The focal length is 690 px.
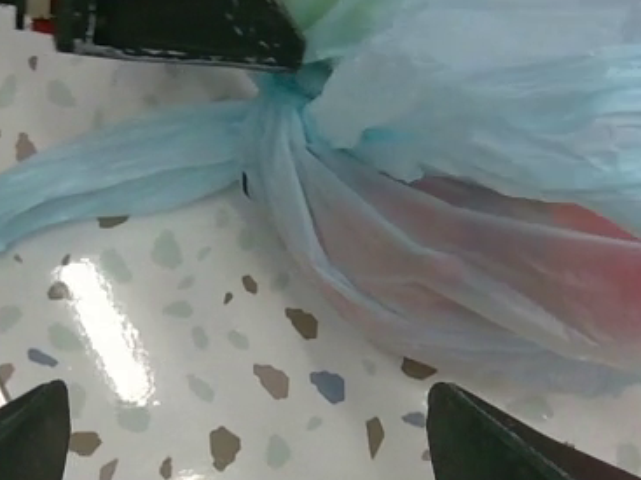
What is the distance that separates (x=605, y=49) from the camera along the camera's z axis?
186mm

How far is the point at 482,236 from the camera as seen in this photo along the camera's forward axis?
0.226 m

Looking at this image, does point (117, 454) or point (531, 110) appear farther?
point (117, 454)

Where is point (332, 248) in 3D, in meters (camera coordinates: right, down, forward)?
(0.004, 0.004, 0.259)

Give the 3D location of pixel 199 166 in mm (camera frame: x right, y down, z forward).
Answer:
(-58, -35, 333)

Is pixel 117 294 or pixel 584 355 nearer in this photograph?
pixel 584 355

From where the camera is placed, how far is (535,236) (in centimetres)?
21.7

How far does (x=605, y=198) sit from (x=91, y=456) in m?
0.245

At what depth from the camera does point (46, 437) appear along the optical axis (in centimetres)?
12.4

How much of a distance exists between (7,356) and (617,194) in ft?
0.904

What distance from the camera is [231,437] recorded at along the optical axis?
0.309m

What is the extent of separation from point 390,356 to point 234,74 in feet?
0.539

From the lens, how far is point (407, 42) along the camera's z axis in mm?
206

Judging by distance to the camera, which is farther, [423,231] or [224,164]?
[224,164]

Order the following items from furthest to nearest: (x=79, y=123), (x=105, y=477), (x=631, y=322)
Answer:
(x=79, y=123), (x=105, y=477), (x=631, y=322)

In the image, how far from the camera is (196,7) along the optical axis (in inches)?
8.76

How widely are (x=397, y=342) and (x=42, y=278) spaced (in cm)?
18.0

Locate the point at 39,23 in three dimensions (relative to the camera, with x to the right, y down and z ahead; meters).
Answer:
(-0.090, -0.069, 0.219)

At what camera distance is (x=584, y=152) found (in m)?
0.182

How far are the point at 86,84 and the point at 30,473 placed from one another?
0.936ft

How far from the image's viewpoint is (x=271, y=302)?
12.89 inches

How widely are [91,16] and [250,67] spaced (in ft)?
0.184

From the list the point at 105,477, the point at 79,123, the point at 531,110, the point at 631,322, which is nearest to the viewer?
the point at 531,110
